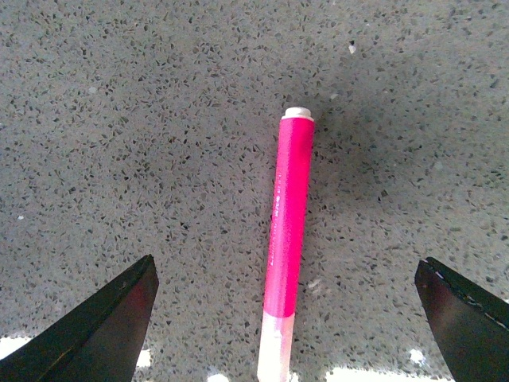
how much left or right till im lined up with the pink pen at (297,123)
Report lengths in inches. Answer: right 0.4in
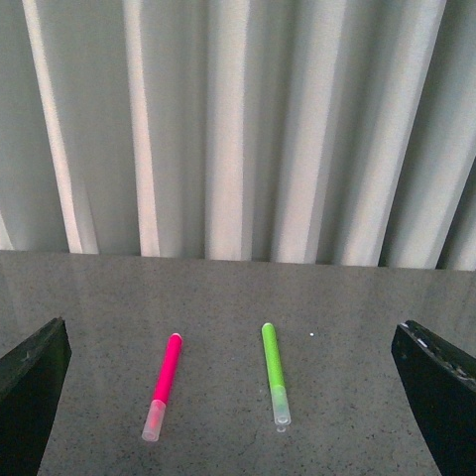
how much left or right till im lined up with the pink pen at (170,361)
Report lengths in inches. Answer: left 1.3in
